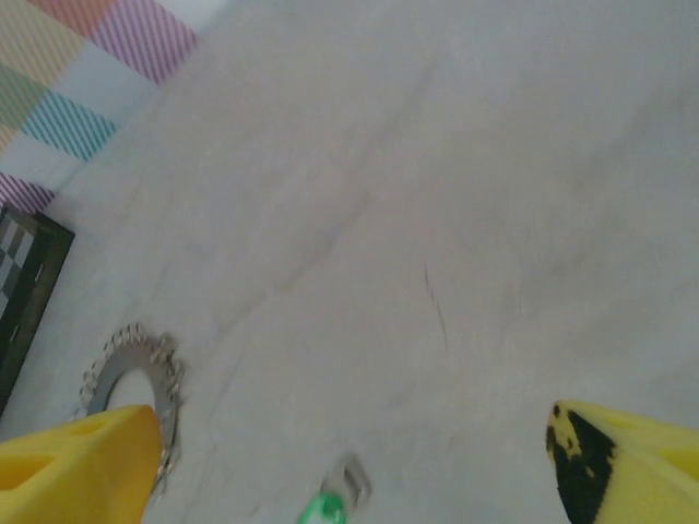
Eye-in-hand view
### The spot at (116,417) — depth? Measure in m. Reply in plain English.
The estimated depth of the spot at (116,417) from the camera is 0.083 metres.

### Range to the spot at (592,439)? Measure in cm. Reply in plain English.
Seen from the camera, the spot at (592,439) lies at a depth of 7.5 centimetres.

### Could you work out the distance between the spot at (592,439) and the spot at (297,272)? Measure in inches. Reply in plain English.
Measured in 3D, the distance from the spot at (592,439) to the spot at (297,272) is 9.1 inches.

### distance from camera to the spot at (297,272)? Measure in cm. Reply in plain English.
The estimated depth of the spot at (297,272) from the camera is 29.2 centimetres.

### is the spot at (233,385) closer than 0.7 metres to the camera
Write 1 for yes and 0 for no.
1

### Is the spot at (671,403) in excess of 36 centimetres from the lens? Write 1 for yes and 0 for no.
0

